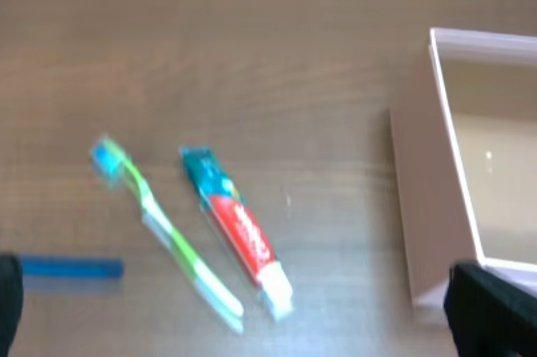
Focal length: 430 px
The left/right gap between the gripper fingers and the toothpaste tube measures 1.1 cm to the left.
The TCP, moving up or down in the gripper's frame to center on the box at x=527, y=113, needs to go 9.7 cm down.
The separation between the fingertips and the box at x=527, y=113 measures 41.2 cm.
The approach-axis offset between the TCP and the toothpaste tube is 20.9 cm.
